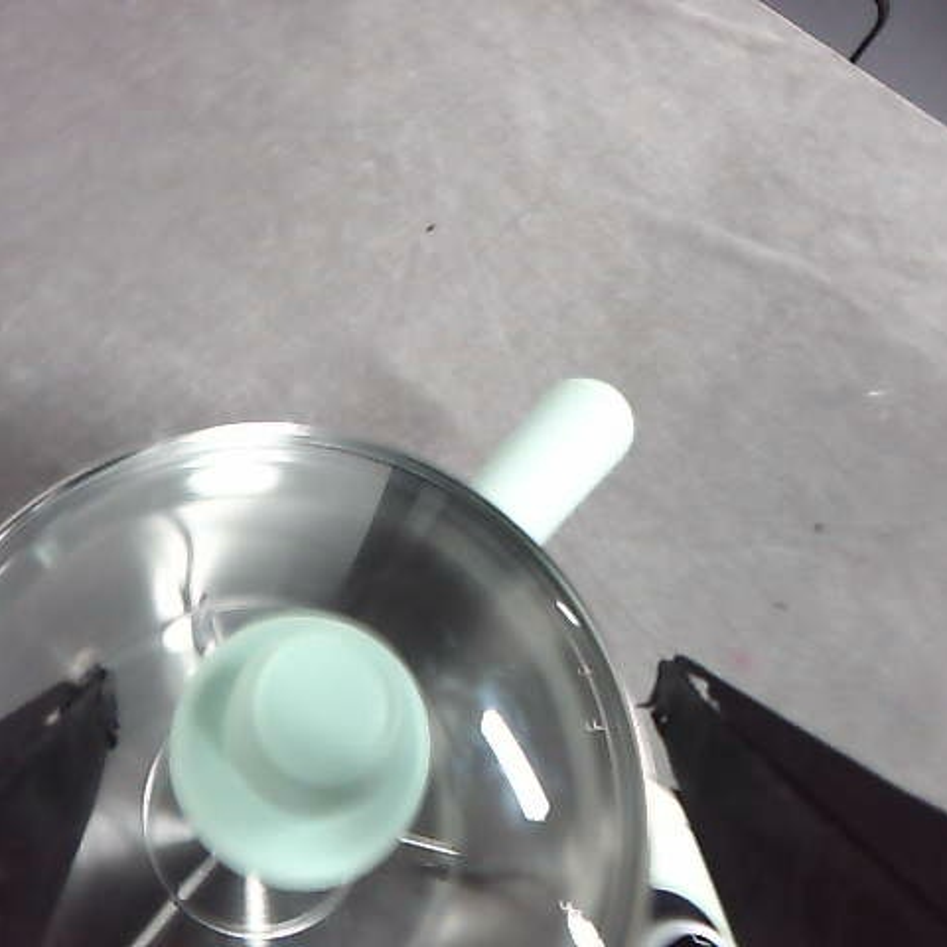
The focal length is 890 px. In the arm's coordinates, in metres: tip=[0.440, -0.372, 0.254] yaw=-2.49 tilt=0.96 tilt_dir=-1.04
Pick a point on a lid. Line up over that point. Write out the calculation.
Lid: pixel (283, 586)
Going straight down, the gripper lands at: (358, 770)
Gap right in the image ≈ -0.013 m
Gap up in the image ≈ 0.055 m
Image right, in the arm's axes = (cos(yaw), sin(yaw)) = (cos(-2.49), sin(-2.49)) = (-0.795, -0.606)
Image up, in the arm's axes = (-sin(yaw), cos(yaw)) = (0.606, -0.795)
Move = gap right × image right + gap up × image up = -0.013 × (-0.795, -0.606) + 0.055 × (0.606, -0.795) = (0.044, -0.036) m
Target = tip + move = (0.440, -0.372) + (0.044, -0.036) = (0.484, -0.408) m
Length of the move = √(0.044² + (-0.036)²) = 0.057 m
Lined up before the move (within 0.02 m)? 0.057 ≥ 0.02, so no
